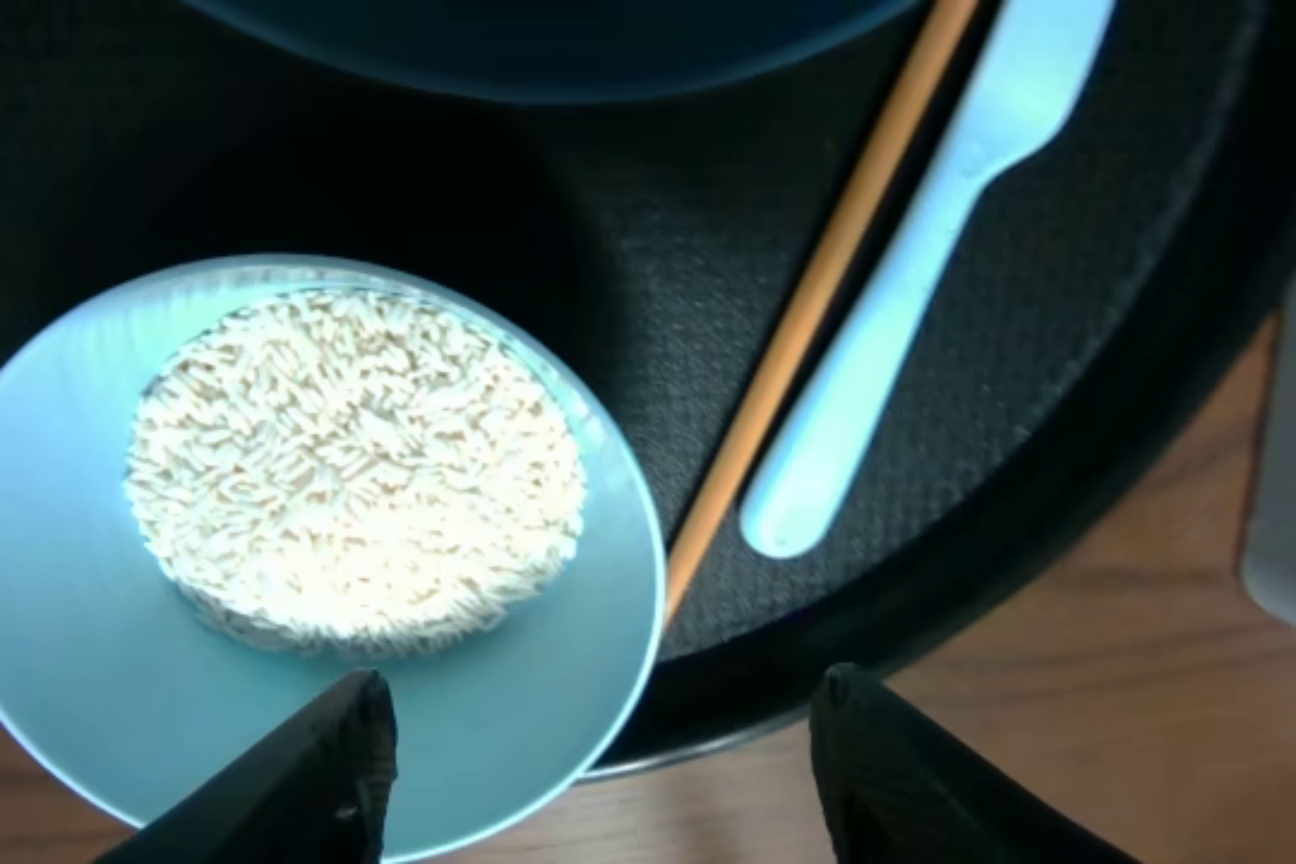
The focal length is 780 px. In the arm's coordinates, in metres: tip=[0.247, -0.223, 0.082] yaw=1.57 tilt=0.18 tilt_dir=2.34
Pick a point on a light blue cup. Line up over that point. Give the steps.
Light blue cup: at (128, 694)
Going straight down, the gripper lands at: (557, 480)
Gap right in the picture: about -0.086 m
Gap up in the picture: about -0.036 m
Picture right, in the arm's axes = (cos(yaw), sin(yaw)) = (cos(1.57), sin(1.57)) = (0.001, 1.000)
Picture up, in the arm's axes = (-sin(yaw), cos(yaw)) = (-1.000, 0.001)
Move = gap right * picture right + gap up * picture up = -0.086 * (0.001, 1.000) + (-0.036) * (-1.000, 0.001) = (0.036, -0.086) m
Target = tip + move = (0.247, -0.223) + (0.036, -0.086) = (0.283, -0.309) m
Distance to move = sqrt(0.036^2 + (-0.086)^2) = 0.093 m
Already lined up (within 0.02 m)? 0.093 >= 0.02, so no
